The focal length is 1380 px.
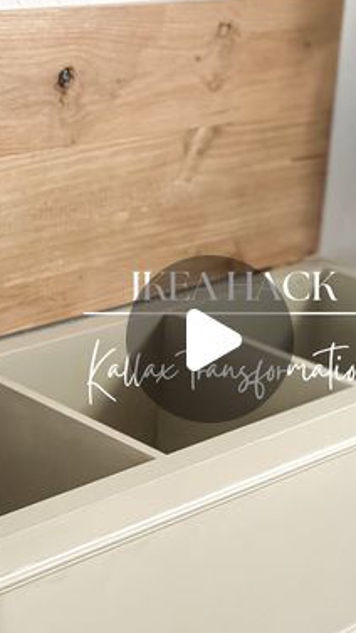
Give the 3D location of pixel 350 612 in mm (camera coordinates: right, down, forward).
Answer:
(242, 416, 1935)

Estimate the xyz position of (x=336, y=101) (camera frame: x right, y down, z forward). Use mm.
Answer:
(278, -376, 2421)

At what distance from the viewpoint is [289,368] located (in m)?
1.95

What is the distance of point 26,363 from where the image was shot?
1.92 m

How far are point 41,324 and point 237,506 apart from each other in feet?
1.55

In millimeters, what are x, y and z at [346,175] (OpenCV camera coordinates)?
(306, -256, 2510)

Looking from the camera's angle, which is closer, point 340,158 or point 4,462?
point 4,462

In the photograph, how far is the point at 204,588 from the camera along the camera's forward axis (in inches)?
65.4

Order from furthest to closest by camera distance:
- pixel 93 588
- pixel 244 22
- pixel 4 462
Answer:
pixel 244 22 → pixel 4 462 → pixel 93 588

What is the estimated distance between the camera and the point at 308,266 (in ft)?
7.69

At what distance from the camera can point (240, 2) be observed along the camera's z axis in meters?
2.12

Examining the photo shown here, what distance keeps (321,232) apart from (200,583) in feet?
3.25

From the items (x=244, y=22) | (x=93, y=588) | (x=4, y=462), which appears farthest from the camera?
(x=244, y=22)

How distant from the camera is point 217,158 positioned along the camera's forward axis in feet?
7.13

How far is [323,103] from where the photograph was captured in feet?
7.64

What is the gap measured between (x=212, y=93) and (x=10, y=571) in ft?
3.13

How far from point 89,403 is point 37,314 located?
0.53ft

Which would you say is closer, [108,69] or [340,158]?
[108,69]

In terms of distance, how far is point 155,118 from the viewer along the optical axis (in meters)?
2.05

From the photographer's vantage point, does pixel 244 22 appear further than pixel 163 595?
Yes

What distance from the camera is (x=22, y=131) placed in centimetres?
186

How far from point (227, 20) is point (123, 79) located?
0.23m

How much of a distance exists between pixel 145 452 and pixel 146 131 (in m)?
0.60
